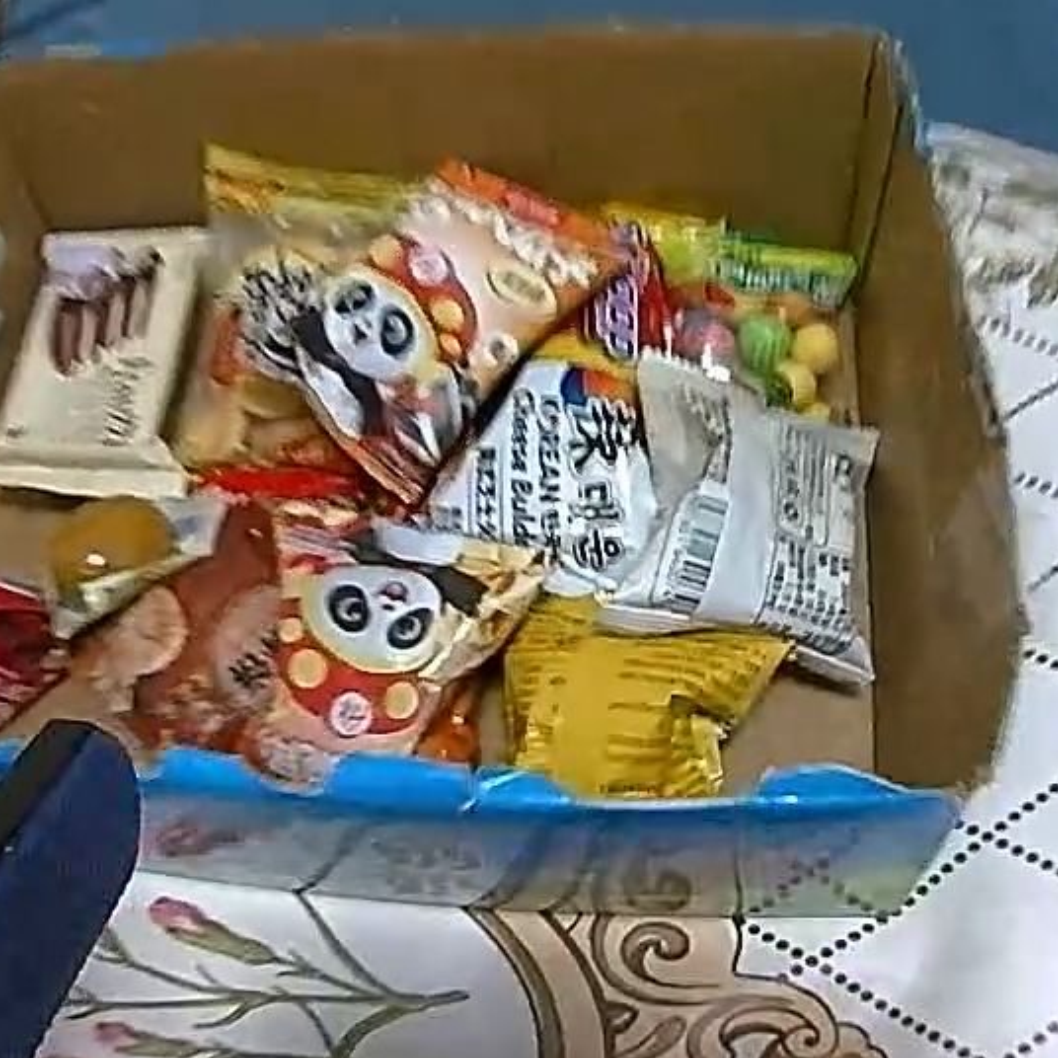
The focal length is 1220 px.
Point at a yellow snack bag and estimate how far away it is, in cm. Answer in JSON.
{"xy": [612, 715], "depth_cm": 29.9}
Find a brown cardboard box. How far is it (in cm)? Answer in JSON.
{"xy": [776, 127], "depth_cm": 40.0}
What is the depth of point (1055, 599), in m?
0.349
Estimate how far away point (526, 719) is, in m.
0.306
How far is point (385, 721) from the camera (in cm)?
29.7
